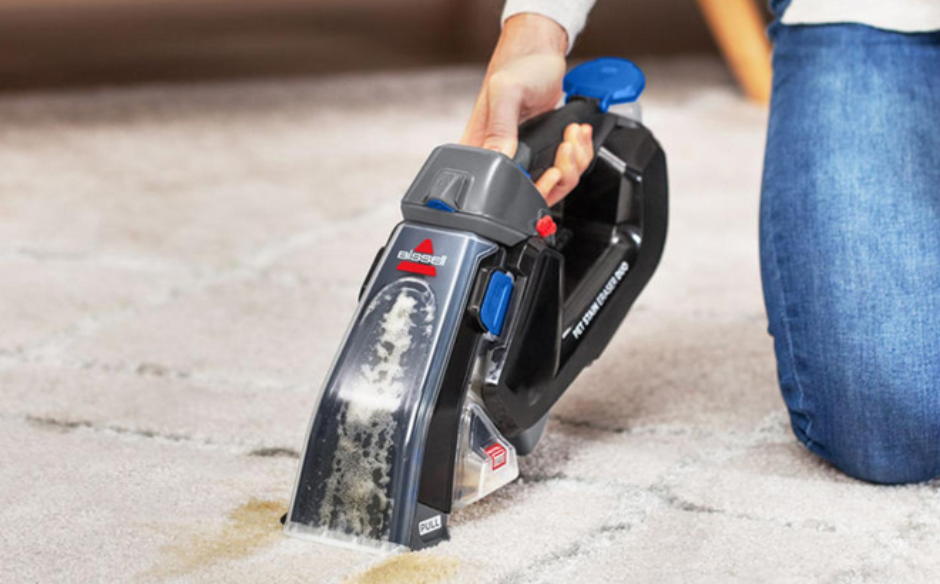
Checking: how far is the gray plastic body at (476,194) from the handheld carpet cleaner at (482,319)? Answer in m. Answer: 0.080 metres
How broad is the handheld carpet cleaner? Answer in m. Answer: 0.148 metres
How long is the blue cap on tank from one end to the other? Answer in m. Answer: 0.060 metres
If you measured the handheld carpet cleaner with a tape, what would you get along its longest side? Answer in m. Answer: 0.359 metres
